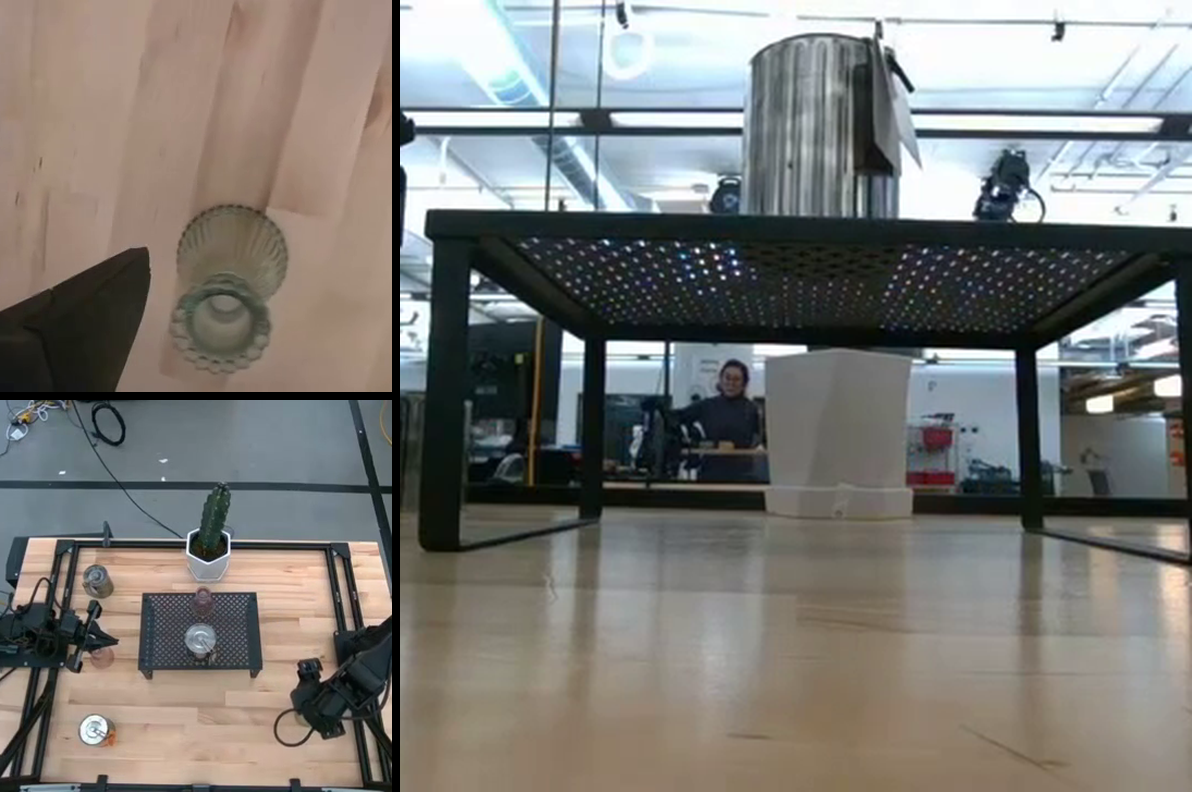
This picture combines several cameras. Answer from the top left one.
Q1. how far sideways is the greenish holder at (225,285) from the tool tip
A1. That's 0.018 meters to the left.

Q2. in my own camera frame should I move up or down so I'm pointing straight at the greenish holder at (225,285)
A2. Down from the camera's view.

Q3. Is the greenish holder at (225,285) beyond where the jaws end up after a 0.042 meters advance along their pointing direction? True or false?
A3. False.

